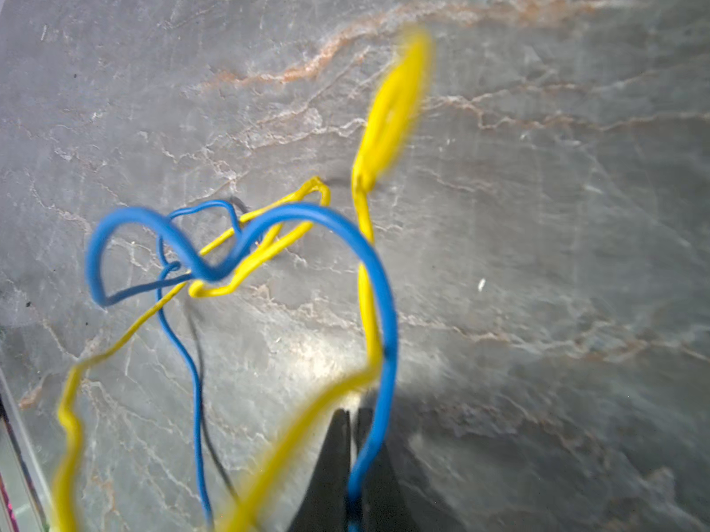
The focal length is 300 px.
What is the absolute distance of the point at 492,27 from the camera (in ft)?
0.310

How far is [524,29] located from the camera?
0.090 meters

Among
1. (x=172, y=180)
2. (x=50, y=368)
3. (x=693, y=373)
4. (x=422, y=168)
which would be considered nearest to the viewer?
(x=693, y=373)

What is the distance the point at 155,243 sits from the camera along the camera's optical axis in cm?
16.0

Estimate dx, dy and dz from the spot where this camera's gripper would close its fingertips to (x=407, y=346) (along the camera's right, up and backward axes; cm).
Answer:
(1.9, 2.3, -0.1)

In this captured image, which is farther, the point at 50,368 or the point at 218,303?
the point at 50,368

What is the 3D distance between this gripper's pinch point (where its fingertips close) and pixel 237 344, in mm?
60

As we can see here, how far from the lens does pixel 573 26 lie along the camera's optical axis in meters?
0.085

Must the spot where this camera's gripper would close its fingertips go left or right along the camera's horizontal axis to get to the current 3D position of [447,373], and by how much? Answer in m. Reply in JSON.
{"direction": "right", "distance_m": 0.030}

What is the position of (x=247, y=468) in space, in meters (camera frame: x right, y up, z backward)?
(-0.042, -0.074, -0.119)

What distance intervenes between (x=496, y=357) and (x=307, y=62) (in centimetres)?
13.0

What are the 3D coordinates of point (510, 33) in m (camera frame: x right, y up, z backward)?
(0.049, 0.069, -0.092)

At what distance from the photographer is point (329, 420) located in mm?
104

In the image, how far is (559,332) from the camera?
80 millimetres

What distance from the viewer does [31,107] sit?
0.859 feet

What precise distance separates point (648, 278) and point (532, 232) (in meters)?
0.027

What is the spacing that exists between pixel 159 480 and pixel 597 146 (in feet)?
0.680

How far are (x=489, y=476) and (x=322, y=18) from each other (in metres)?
0.167

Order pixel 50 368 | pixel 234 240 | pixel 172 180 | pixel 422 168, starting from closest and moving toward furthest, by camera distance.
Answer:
pixel 422 168 → pixel 234 240 → pixel 172 180 → pixel 50 368

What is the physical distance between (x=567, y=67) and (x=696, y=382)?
8.1 cm

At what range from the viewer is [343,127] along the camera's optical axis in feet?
0.378

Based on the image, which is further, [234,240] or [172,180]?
[172,180]

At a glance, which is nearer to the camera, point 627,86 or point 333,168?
point 627,86

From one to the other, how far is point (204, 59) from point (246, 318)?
135 mm

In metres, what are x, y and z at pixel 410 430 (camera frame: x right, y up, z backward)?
(0.017, -0.048, -0.094)

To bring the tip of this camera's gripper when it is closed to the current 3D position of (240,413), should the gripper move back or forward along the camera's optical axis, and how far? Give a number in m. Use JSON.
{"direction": "forward", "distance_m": 0.027}

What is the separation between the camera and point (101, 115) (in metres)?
0.203
